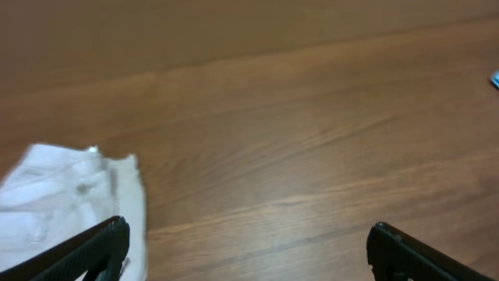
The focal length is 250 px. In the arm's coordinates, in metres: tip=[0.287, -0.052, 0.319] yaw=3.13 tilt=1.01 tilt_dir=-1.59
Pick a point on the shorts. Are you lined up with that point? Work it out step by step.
Shorts: at (63, 198)
Spot straight below the gripper: below the image
Offset right in the image: about -0.278 m
Offset up in the image: about 0.104 m
Image right, in the arm's axes = (cos(yaw), sin(yaw)) = (cos(3.13), sin(3.13)) = (-1.000, 0.012)
Image up, in the arm's axes = (-sin(yaw), cos(yaw)) = (-0.012, -1.000)
Move = offset right * image right + offset up * image up = -0.278 * (-1.000, 0.012) + 0.104 * (-0.012, -1.000) = (0.277, -0.107) m
Target = tip + move = (0.287, -0.052) + (0.277, -0.107) = (0.564, -0.159) m
Distance to move = sqrt(0.277^2 + (-0.107)^2) = 0.297 m
Lined up (within 0.02 m)? 0.297 >= 0.02, so no
